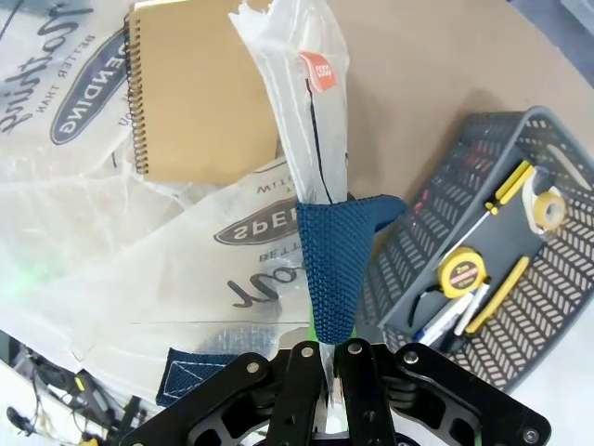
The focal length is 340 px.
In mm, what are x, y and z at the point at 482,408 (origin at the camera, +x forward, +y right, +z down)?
(72, 49, 48)

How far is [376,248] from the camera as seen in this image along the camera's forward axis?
388 millimetres

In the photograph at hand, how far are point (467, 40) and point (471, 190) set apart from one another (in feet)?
0.637

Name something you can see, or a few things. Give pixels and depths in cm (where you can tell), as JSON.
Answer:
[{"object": "yellow tape measure", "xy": [461, 272], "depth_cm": 37.8}, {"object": "screwdriver", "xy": [509, 186], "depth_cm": 34.3}, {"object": "tan spiral notebook", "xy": [200, 101]}, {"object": "tape roll", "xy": [548, 209], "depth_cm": 35.6}]

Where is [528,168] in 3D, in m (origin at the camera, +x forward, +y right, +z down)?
(0.333, 0.277, -0.073)

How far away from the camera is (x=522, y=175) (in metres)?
0.335

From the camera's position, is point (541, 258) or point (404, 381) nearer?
point (404, 381)

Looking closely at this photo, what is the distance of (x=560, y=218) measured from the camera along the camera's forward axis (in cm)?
35.9

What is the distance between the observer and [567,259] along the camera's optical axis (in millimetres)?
320

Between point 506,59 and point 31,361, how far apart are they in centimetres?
120.2

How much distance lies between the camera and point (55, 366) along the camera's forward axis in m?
0.676

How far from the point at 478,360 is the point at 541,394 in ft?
0.924

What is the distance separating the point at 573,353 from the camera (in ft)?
1.457

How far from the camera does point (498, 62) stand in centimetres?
30.9

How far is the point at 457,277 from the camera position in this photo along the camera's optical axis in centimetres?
38.0

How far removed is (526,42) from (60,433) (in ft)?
4.378

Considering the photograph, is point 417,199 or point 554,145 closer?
point 554,145

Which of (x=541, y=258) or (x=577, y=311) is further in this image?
(x=541, y=258)
